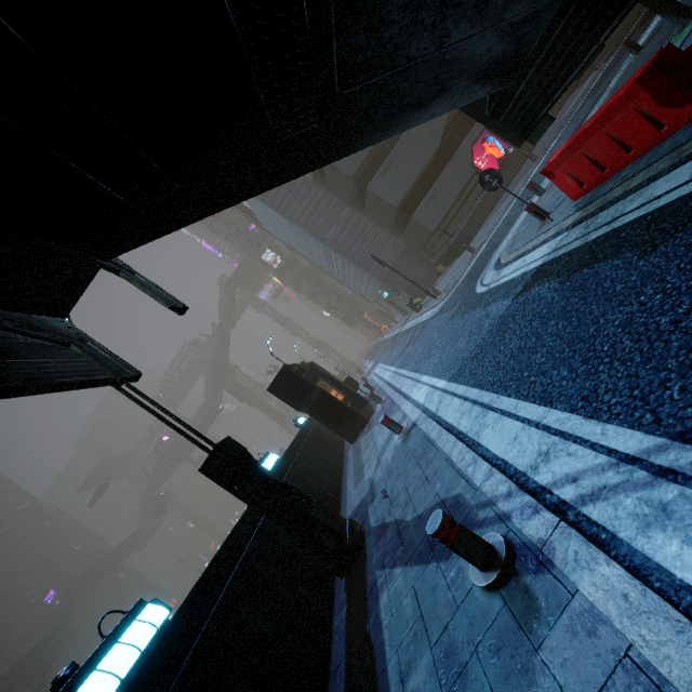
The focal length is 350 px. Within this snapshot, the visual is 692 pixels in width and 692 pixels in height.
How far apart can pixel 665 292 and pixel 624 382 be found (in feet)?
3.19

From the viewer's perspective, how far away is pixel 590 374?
131 inches

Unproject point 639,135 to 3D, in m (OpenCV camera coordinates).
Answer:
(4.31, -3.09, 5.08)

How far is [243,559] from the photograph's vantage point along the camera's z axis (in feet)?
16.9

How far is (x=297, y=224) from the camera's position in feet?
76.0

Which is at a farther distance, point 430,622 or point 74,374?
point 74,374

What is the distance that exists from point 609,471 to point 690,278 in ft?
6.08

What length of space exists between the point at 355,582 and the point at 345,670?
4.25 ft

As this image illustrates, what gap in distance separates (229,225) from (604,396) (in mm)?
48679

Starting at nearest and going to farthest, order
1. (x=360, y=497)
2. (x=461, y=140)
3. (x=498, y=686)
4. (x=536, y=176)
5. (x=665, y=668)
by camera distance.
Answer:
(x=665, y=668), (x=498, y=686), (x=360, y=497), (x=536, y=176), (x=461, y=140)

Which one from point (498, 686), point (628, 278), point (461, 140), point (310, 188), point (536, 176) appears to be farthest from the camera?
point (310, 188)

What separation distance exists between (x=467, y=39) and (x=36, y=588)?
80.0 meters

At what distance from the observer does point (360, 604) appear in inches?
184

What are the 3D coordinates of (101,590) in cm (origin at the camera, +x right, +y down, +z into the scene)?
(-4130, 4130, 5834)

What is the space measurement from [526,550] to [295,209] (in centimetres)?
2379

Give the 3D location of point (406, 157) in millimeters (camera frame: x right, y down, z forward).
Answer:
(3347, -10523, 19297)

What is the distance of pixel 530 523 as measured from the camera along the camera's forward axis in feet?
9.28

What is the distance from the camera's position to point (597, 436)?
2.79 meters

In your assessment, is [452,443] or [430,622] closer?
[430,622]

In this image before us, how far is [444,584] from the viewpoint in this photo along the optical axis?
336 cm

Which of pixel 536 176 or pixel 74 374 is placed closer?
pixel 74 374

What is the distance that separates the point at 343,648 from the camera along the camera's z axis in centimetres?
437

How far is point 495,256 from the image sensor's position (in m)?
10.8
